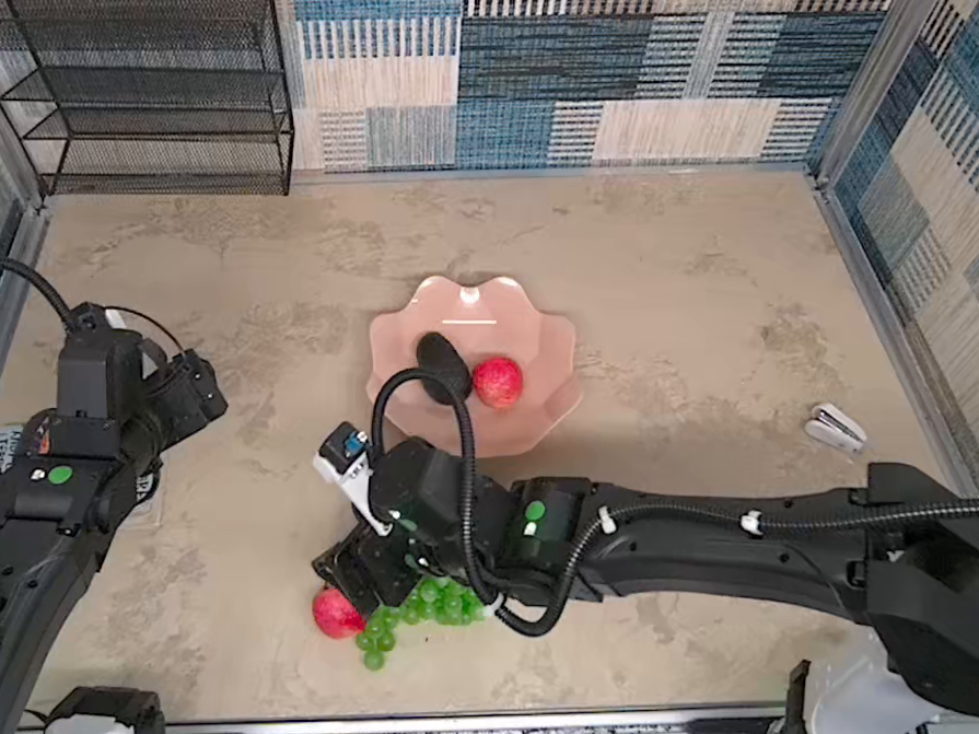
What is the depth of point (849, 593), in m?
0.45
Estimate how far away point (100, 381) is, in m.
0.60
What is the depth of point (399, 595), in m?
0.70
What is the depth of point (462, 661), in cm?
81.4
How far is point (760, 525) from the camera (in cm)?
49.4
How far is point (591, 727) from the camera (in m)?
0.79
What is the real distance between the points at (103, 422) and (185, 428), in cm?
13.9
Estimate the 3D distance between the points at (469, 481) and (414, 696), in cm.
31.6
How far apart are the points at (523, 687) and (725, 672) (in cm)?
19.9
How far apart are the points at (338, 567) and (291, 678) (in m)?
0.20
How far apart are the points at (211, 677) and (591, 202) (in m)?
0.78
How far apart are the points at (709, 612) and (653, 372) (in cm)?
28.1
